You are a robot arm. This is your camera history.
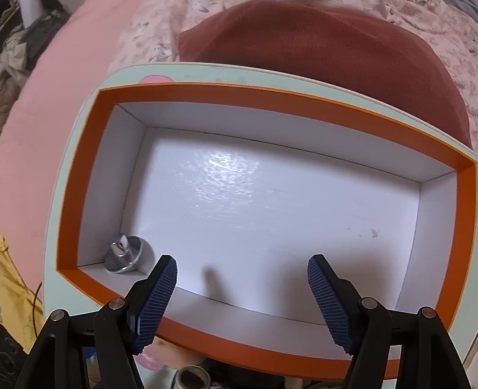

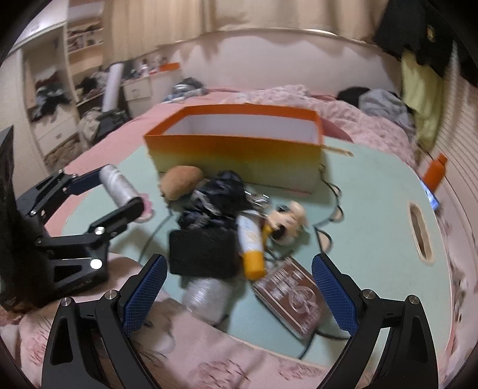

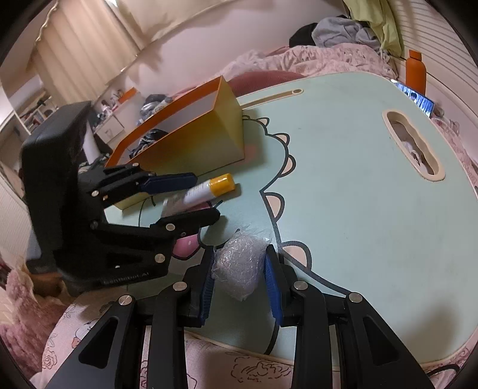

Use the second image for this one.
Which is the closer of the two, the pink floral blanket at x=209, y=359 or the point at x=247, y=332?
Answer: the pink floral blanket at x=209, y=359
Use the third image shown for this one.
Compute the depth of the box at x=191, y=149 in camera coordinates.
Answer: 183 mm
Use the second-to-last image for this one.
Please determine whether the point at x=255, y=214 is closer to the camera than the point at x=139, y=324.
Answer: no
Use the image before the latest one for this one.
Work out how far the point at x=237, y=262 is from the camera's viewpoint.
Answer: 144 mm
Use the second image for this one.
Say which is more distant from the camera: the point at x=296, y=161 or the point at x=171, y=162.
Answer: the point at x=171, y=162
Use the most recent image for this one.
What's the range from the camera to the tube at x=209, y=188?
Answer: 173 mm
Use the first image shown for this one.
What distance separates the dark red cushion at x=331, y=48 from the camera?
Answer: 160 mm
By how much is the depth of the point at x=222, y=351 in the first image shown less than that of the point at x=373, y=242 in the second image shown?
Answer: 68 mm
